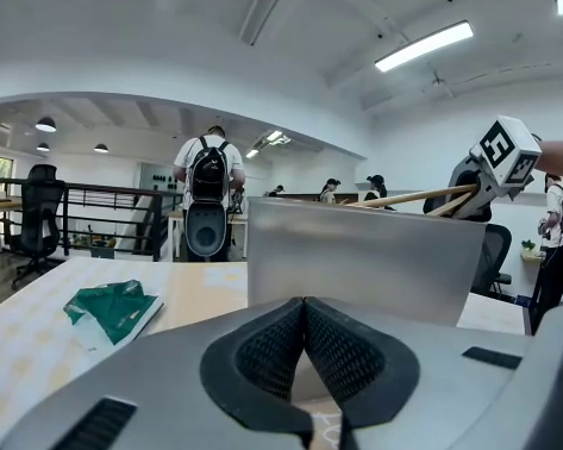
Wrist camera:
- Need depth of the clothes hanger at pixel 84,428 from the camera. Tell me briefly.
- I can't find the clothes hanger in this picture.
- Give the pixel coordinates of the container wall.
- 367,260
